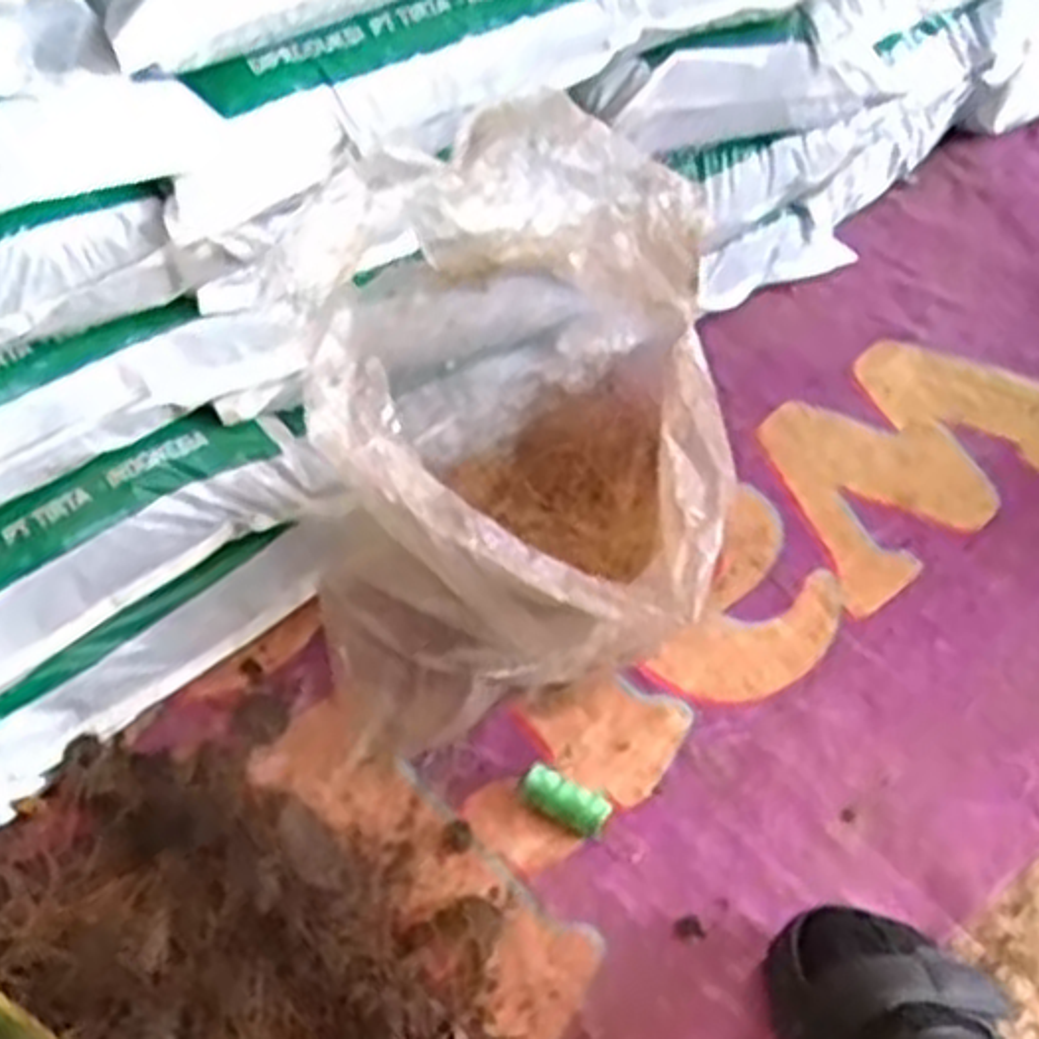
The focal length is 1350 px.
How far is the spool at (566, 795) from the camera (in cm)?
80.5
